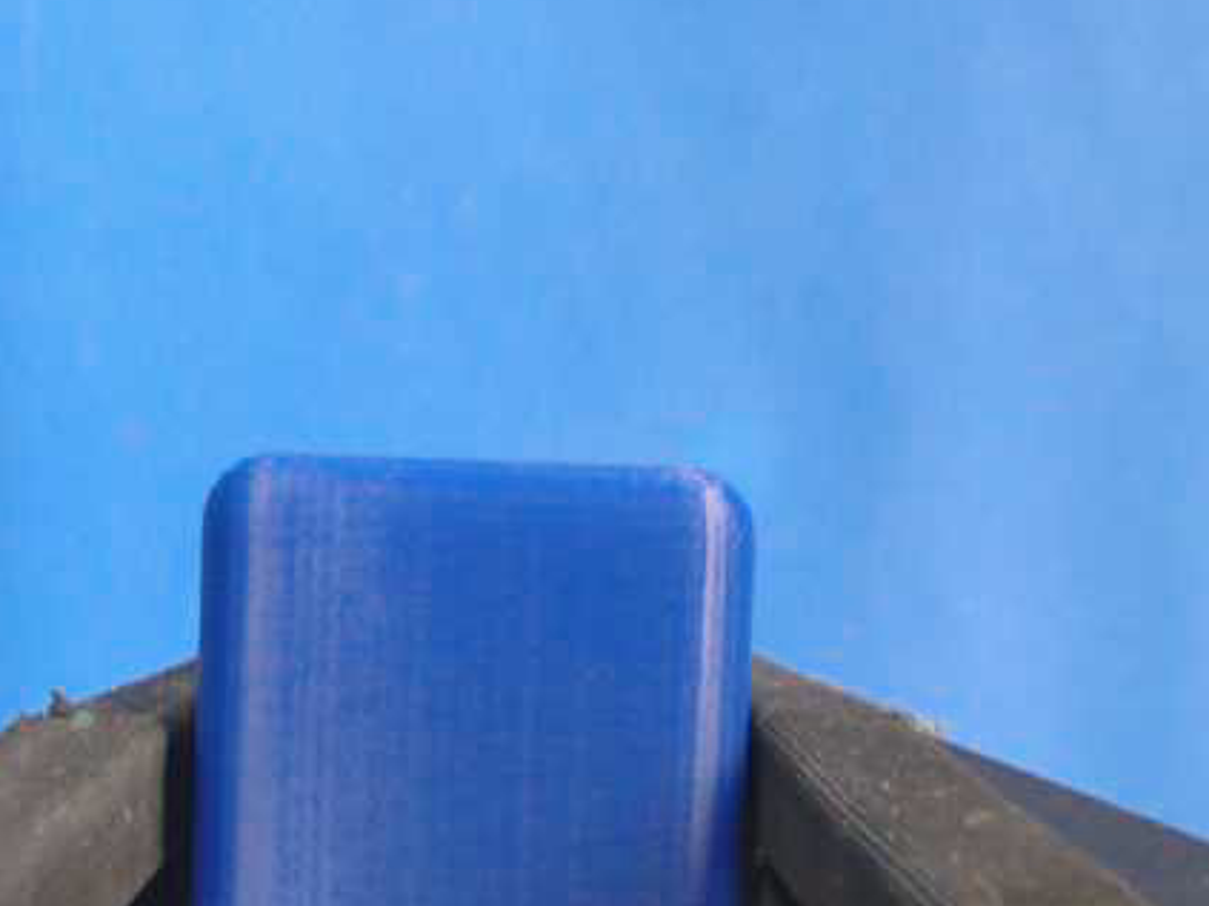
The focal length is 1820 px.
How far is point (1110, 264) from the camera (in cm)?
28.0
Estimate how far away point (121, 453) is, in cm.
27.5
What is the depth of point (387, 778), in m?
0.130
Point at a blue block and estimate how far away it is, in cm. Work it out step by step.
Pixel: (473, 690)
Opposite edges: (197, 727), (743, 746)
Apparent size = √((743 − 197)² + (746 − 727)²) = 546 px
Physical size ≈ 4.0 cm
Depth = focal length × physical size / apparent size = 1820 × 4.0 / 546 = 13.3 cm
